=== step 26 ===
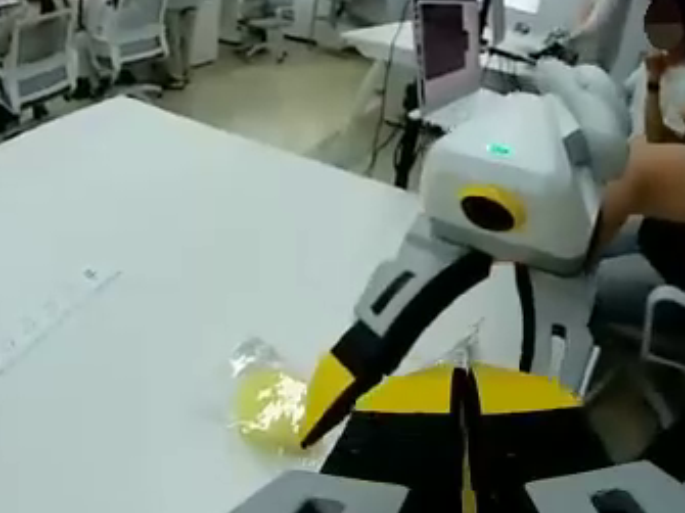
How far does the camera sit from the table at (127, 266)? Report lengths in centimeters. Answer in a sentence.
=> Looking through the camera, the table at (127, 266) is about 56.5 centimetres away.
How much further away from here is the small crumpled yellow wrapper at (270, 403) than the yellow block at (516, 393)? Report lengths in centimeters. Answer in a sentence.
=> The depth gap between the yellow block at (516, 393) and the farther small crumpled yellow wrapper at (270, 403) is 30.2 centimetres.
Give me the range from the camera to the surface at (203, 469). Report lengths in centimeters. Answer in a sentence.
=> From where the picture was taken, the surface at (203, 469) is about 36.3 centimetres away.
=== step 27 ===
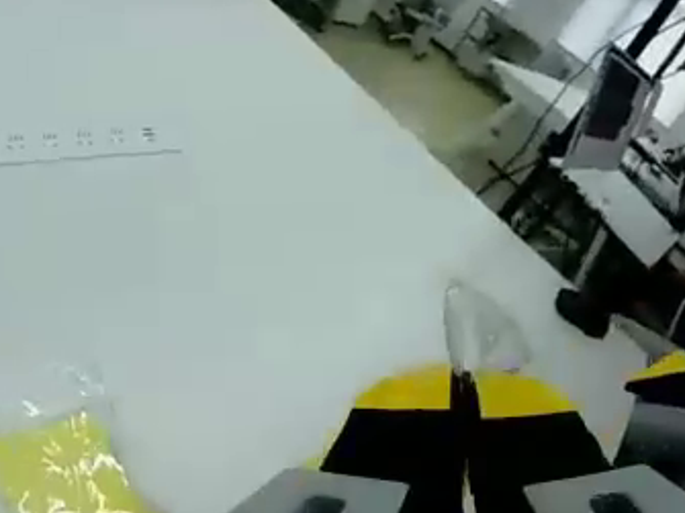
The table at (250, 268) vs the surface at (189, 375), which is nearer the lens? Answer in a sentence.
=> Between the table at (250, 268) and the surface at (189, 375), the one that comes first in depth is the surface at (189, 375).
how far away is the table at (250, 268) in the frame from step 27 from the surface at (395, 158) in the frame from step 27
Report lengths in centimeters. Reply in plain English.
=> Straight-line distance, the surface at (395, 158) in the frame from step 27 to the table at (250, 268) in the frame from step 27: 36.9 centimetres.
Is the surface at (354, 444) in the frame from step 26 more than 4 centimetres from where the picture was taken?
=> Yes
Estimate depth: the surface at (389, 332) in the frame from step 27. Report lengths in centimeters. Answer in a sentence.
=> The estimated depth of the surface at (389, 332) in the frame from step 27 from the camera is 42.1 centimetres.
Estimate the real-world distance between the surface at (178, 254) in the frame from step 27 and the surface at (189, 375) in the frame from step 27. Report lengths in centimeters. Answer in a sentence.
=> A string stretched from the surface at (178, 254) in the frame from step 27 to the surface at (189, 375) in the frame from step 27 would measure 11.7 centimetres.
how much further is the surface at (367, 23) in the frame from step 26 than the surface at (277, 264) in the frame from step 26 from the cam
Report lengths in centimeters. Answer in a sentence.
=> Behind the surface at (277, 264) in the frame from step 26, at a greater camera distance, sits the surface at (367, 23) in the frame from step 26, by 366.4 centimetres.
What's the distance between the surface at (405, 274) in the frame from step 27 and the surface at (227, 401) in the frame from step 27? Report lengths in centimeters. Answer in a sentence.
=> The estimated distance from the surface at (227, 401) in the frame from step 27 to the surface at (405, 274) in the frame from step 27 is 26.2 centimetres.
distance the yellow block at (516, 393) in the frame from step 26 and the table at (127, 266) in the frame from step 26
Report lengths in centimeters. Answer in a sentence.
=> The direct distance between the yellow block at (516, 393) in the frame from step 26 and the table at (127, 266) in the frame from step 26 works out to 58.8 centimetres.
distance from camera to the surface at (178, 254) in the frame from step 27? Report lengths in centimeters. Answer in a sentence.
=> Looking through the camera, the surface at (178, 254) in the frame from step 27 is about 37.8 centimetres away.
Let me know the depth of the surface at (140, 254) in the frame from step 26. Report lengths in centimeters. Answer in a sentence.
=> The surface at (140, 254) in the frame from step 26 sits 58.9 centimetres from the camera.
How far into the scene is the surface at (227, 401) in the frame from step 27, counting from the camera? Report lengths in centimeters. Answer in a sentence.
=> From the lens, the surface at (227, 401) in the frame from step 27 is about 30.7 centimetres away.
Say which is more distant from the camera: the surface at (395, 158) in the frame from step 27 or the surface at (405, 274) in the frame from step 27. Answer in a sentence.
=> Seen from the camera, of the surface at (395, 158) in the frame from step 27 and the surface at (405, 274) in the frame from step 27 the further one is the surface at (395, 158) in the frame from step 27.
